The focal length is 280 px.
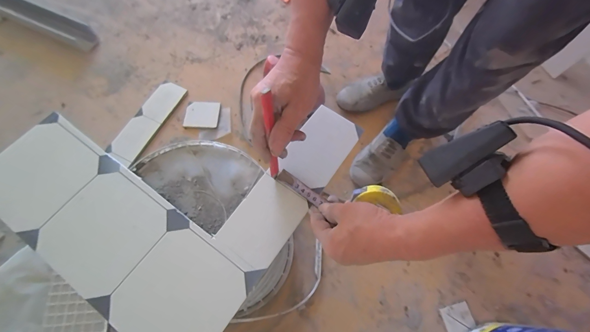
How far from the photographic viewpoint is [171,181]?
412 mm

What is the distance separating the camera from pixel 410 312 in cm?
67.6

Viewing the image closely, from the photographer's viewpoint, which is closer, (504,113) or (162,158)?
(162,158)

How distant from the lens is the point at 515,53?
43.6 cm

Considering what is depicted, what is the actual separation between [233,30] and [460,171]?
38.27 inches

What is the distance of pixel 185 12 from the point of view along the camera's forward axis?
40.48 inches

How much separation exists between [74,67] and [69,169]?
25.78 inches

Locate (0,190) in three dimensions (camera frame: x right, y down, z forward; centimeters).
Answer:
(-42.8, 3.6, 41.1)

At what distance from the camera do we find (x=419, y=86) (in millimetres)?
674

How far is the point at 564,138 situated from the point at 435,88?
450 mm

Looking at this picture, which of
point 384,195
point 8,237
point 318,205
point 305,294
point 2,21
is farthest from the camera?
point 2,21

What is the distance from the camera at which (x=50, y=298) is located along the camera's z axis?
665 millimetres

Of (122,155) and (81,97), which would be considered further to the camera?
(81,97)

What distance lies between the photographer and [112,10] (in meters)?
1.041

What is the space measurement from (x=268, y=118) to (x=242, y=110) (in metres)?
0.567

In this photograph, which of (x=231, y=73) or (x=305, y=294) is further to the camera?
(x=231, y=73)

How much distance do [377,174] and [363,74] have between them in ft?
1.220

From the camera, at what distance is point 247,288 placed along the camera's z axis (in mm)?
347

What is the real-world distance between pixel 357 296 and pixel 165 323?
498 millimetres

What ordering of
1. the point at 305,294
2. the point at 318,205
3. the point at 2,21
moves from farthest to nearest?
1. the point at 2,21
2. the point at 305,294
3. the point at 318,205

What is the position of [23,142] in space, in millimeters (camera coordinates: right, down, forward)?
(-404, -34, 421)

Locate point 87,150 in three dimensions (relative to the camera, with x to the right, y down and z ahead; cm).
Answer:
(-36.0, -2.7, 48.9)

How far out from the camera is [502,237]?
0.219 m
